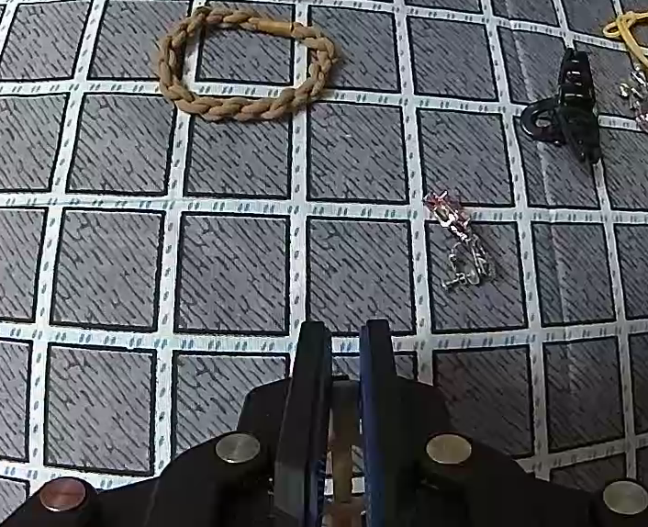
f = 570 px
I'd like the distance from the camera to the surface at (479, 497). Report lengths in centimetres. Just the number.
7.3
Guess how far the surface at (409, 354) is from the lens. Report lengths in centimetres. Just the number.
17.3
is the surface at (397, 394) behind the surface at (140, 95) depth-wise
no
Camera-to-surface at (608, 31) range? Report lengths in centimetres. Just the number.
22.5
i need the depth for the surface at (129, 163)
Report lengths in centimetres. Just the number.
17.4
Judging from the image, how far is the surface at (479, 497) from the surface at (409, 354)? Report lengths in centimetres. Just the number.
10.0
